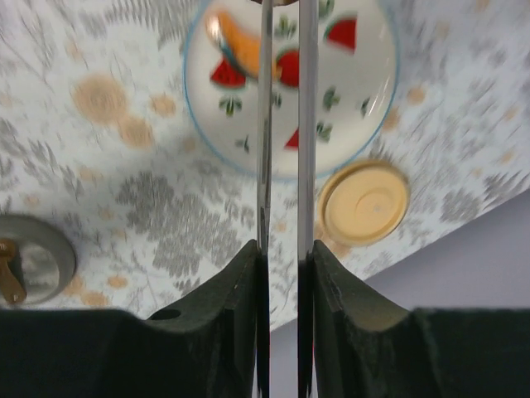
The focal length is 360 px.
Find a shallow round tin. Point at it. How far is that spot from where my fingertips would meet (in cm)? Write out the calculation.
Where the fingertips would meet: pixel (285, 247), depth ≈ 14.9 cm
Shallow round tin: pixel (365, 194), depth ≈ 42.6 cm
Ahead = object depth - fingertip depth = 42.6 - 14.9 = 27.7 cm
Right of the fingertips ≈ 9.4 cm
Down from the fingertips ≈ -2.9 cm
Straight-line distance = √(ahead² + right² + down²) = √(27.7² + 9.4² + (-2.9)²) = 29.4 cm
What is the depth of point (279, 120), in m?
0.362
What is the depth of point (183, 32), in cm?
31.5
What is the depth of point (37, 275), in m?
0.371
